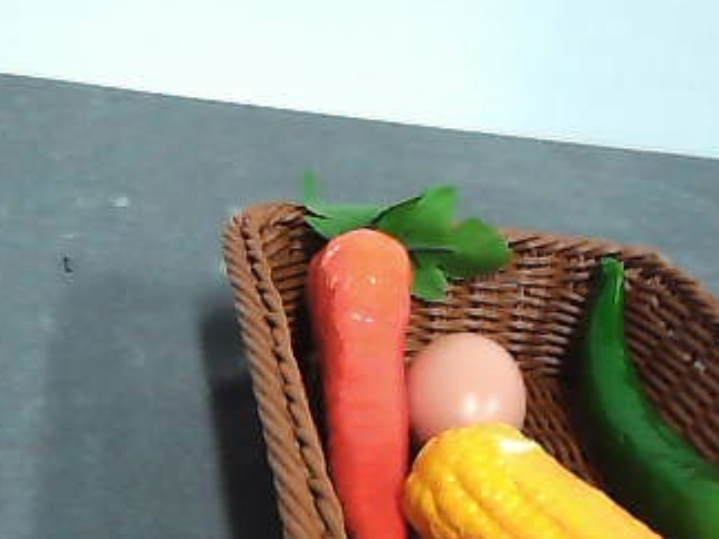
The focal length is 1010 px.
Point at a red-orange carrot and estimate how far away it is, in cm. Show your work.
Location: (358, 276)
Opposite edges: (325, 404), (407, 404)
Span in pixels = 407 − 325 = 82 px
Real span ≈ 2.8 cm
Distance = focal length × real span / span in pixels = 1010 × 2.8 / 82 = 34.5 cm
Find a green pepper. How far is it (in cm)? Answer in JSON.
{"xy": [664, 480], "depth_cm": 33.1}
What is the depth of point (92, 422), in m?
0.367
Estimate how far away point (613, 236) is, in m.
0.628
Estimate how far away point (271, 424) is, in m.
0.273
